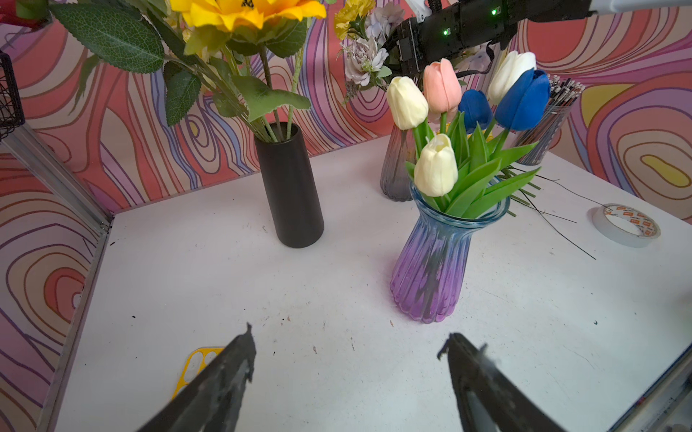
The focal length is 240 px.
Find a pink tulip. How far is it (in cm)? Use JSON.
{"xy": [440, 81], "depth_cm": 22.3}
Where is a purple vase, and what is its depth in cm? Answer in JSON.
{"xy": [431, 264], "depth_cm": 29.9}
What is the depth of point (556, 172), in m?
0.621
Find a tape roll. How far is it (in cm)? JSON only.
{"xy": [621, 222], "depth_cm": 48.4}
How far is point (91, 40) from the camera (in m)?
0.202
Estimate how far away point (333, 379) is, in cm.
32.7
